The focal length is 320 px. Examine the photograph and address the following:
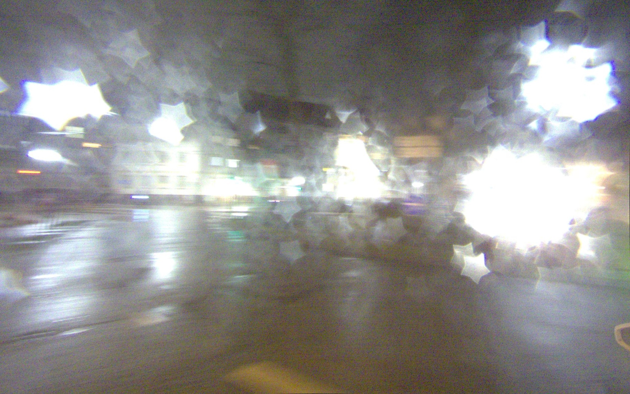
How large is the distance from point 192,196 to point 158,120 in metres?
10.7

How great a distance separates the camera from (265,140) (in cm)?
5296

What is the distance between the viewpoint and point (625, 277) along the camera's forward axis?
6.05 meters

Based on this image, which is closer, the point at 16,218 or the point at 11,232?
the point at 11,232

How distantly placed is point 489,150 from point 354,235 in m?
4.74

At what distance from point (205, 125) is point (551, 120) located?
41100 mm

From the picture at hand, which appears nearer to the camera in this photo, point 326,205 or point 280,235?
point 280,235

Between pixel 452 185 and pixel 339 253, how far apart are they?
396 centimetres

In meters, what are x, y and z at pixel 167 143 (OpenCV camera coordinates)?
(-20.01, -7.17, 43.09)

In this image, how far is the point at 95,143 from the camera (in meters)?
51.8

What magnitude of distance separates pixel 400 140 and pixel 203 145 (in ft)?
130

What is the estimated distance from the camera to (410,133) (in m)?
8.56

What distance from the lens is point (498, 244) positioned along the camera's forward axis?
790 cm

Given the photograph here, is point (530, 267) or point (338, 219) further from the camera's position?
point (338, 219)

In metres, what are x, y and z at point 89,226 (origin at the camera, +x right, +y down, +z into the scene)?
(-9.44, 1.06, 13.35)

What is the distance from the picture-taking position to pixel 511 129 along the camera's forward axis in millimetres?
10605

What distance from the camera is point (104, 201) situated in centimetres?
4083

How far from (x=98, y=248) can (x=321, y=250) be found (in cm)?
576

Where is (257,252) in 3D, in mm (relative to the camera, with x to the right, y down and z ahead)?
(-1511, 1295, 8164)

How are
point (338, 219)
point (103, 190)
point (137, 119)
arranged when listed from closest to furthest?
point (338, 219), point (137, 119), point (103, 190)

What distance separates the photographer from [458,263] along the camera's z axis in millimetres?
7368

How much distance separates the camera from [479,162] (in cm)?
931

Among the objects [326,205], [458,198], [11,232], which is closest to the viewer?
[11,232]
